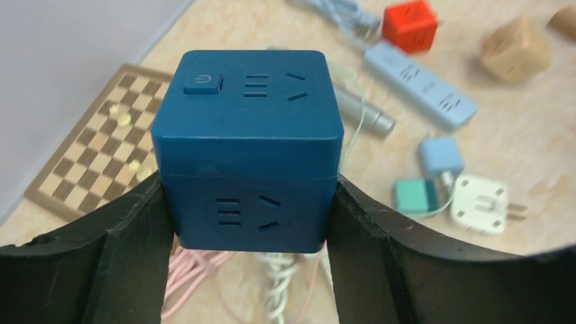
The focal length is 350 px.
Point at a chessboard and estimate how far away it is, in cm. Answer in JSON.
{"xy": [86, 177], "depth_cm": 53.9}
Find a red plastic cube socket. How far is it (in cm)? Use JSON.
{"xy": [411, 21], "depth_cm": 51.3}
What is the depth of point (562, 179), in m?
0.405
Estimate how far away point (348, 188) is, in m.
0.116
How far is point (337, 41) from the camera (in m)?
0.598
